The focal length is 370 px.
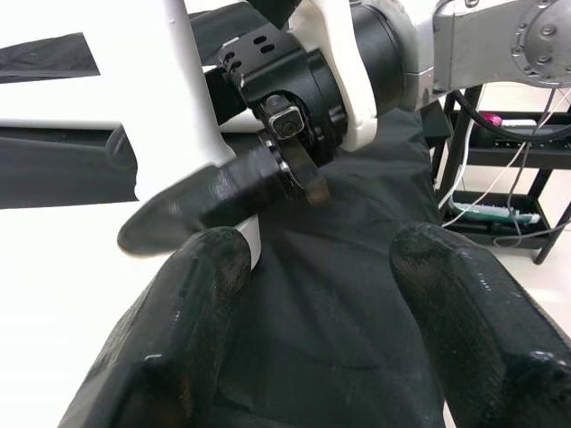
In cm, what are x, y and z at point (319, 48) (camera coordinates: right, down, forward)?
(1.3, -6.3, 13.9)

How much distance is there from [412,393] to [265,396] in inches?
2.31

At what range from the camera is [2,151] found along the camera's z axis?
0.307 metres

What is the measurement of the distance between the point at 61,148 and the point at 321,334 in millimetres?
263

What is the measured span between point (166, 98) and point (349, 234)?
4.84 inches

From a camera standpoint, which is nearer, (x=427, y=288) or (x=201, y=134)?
(x=427, y=288)

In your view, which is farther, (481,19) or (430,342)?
(481,19)

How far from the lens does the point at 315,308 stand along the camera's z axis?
177mm

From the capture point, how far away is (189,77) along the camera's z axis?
0.141 m

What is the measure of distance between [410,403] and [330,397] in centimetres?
3.1

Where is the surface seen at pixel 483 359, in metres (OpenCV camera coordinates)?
(0.032, 0.024, 0.059)

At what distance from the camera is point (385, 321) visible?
0.169m

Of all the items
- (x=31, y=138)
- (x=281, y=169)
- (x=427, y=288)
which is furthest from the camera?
(x=31, y=138)

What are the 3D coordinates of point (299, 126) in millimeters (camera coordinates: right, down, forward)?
(5, -31, 131)

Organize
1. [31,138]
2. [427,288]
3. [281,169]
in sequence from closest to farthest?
[427,288] → [281,169] → [31,138]

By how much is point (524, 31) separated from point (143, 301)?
161 mm

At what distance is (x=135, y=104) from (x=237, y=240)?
0.082m

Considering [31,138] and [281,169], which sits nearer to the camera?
[281,169]

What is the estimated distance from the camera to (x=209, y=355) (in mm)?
67

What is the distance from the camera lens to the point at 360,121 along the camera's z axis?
14.0 centimetres

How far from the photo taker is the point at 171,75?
5.42 inches

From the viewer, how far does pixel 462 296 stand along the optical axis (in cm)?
6.4

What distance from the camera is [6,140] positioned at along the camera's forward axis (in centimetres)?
31.9
